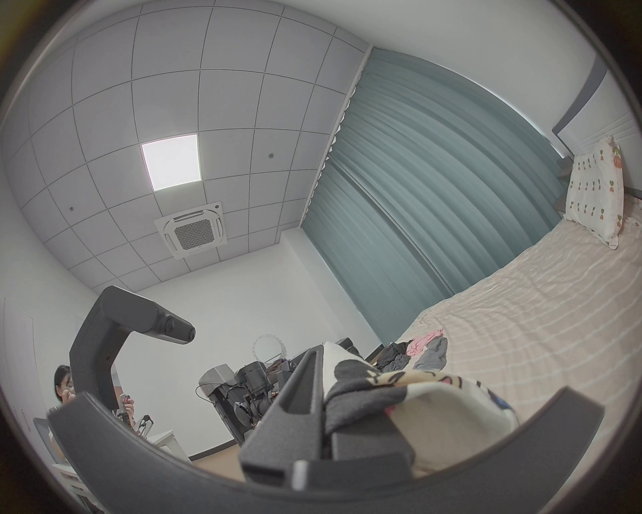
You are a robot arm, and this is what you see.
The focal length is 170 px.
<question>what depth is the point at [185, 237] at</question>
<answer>209.5 centimeters</answer>
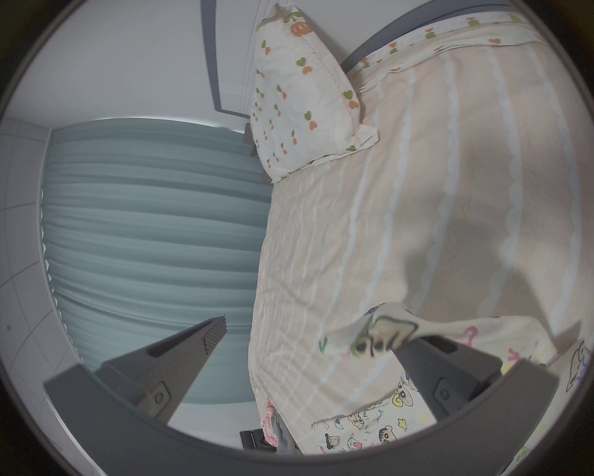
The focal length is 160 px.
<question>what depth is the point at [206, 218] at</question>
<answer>111.6 centimeters</answer>
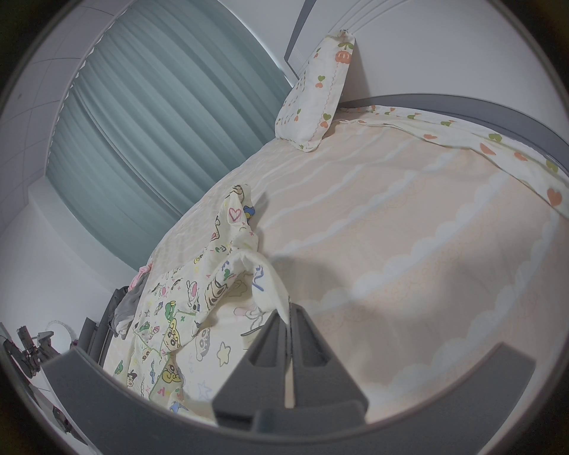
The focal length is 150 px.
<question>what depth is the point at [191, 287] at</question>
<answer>22.3 centimeters</answer>
